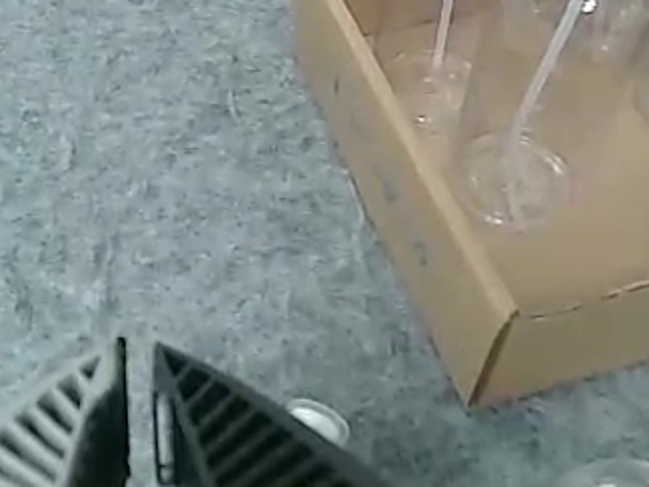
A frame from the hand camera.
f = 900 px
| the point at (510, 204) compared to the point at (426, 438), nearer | The point at (426, 438). |
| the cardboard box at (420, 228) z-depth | 233 mm. |
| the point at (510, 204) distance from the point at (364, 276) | 50 mm. |
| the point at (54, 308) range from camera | 246 mm. |
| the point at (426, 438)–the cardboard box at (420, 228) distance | 53 mm. |
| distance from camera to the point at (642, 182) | 279 mm. |
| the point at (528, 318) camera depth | 204 mm. |
